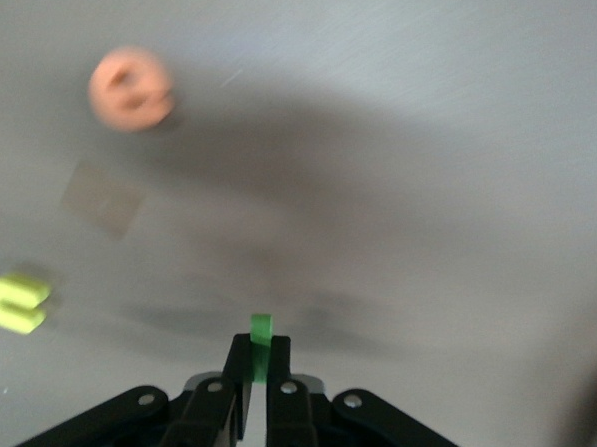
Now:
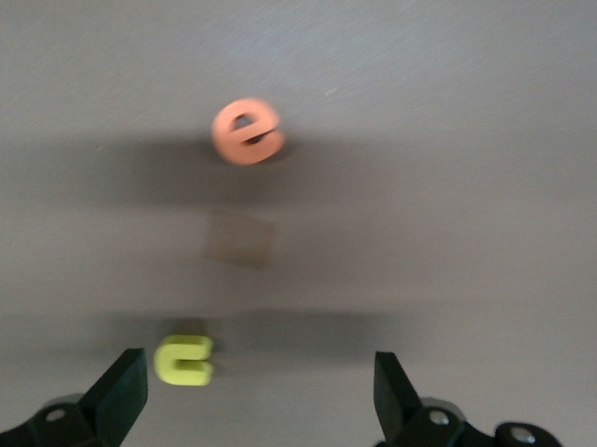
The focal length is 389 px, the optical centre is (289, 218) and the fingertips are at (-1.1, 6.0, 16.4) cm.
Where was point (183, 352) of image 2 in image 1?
[15, 295]
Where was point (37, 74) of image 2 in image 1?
out of view
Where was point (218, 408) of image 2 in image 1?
[42, 359]
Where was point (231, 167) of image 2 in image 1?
[103, 127]
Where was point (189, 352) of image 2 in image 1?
[21, 297]
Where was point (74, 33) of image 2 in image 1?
out of view
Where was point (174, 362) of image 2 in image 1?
[3, 302]
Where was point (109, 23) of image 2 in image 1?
out of view
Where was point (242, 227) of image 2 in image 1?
[106, 191]
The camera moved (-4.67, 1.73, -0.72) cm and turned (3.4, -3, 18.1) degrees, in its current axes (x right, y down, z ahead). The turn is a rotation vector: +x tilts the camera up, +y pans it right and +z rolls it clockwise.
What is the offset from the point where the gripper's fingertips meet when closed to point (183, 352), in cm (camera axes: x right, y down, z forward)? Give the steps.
In image 1: (15, 295)
Lens distortion: small
Without the rotation = (15, 295) rotated by (-3.4, 3, -18.1) degrees = (79, 394)
Shift in x = 79 − 183 = -104 px
Pixels from centre = 79 − 289 = -210 px
Depth = (focal length × move right − pixels from centre × move ahead) ÷ shift = (389 × (-4.67) − (-210) × (-0.72)) ÷ (-104) = (-1816.63 − 151.2) ÷ (-104) = -1967.83 ÷ (-104) = 18.9 cm
Right of the camera = (x − centre x) × depth ÷ focal length = (183 − 289) × 18.9 ÷ 389 = -5.2 cm
Down from the camera = (y − centre y) × depth ÷ focal length = (352 − 218) × 18.9 ÷ 389 = 6.5 cm
Offset = (right, down, depth) − fingertips = (-5.2, 6.5, 18.9) − (-1.1, 6.0, 16.4) = (-4.1, 0.5, 2.5) cm
If I closed now, would that point be between the fingertips? no
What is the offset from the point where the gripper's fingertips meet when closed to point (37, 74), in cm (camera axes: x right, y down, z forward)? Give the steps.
In image 1: out of view, so can't triangulate
Depth ≈ 15.6 cm
Right of the camera ≈ -10.3 cm
Down from the camera ≈ -5.9 cm
Offset = (right, down, depth) − fingertips = (-10.3, -5.9, 15.6) − (-1.1, 6.0, 16.4) = (-9.2, -11.9, -0.8) cm
If I closed now, would that point be between the fingertips? no
